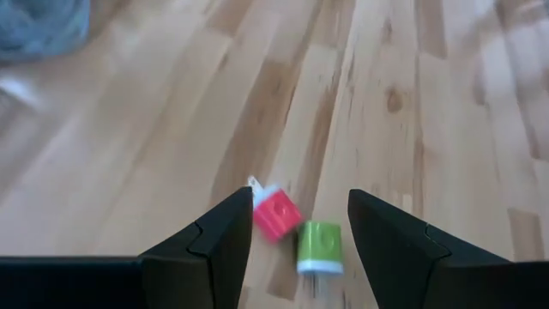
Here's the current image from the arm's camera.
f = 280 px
Which vertical direction in the image should the gripper move in to avoid contact with the small green cube at (319,247)?
Answer: Up.
gripper close to the small red block at (275,216): should it move right or left to line up?
Answer: Left.
robot gripper, avoid the small red block at (275,216): which vertical image direction?
Answer: Up.
Name the horizontal side of the gripper, as seen in the picture, where the small green cube at (319,247) is.
Answer: Right.
